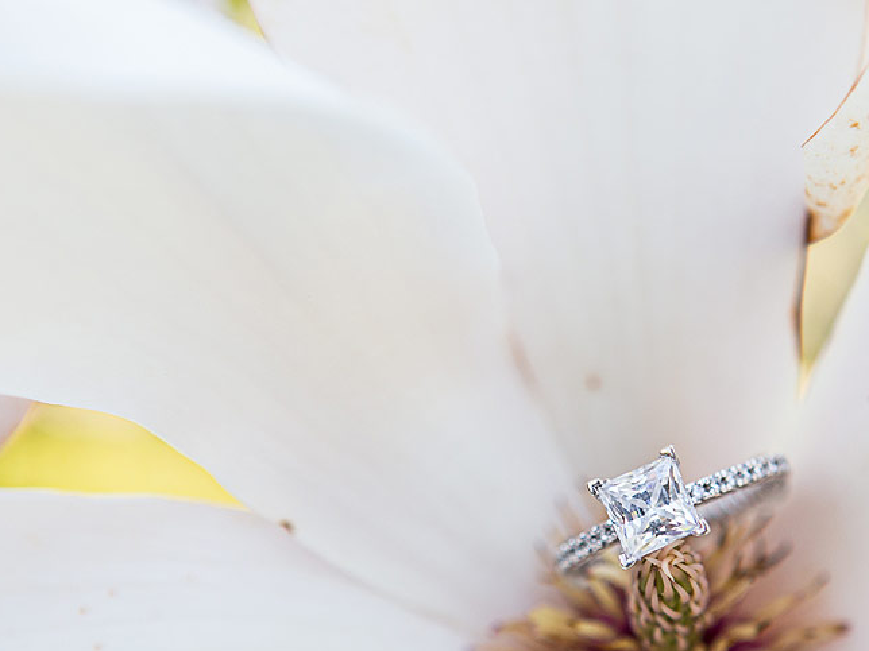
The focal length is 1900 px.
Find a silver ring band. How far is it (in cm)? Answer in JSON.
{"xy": [699, 498], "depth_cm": 14.5}
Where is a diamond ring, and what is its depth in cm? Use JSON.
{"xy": [665, 506], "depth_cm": 14.4}
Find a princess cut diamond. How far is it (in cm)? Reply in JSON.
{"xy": [649, 508], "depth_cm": 14.4}
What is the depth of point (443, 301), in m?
0.140
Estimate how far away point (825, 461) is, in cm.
14.7
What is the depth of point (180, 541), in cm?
14.3
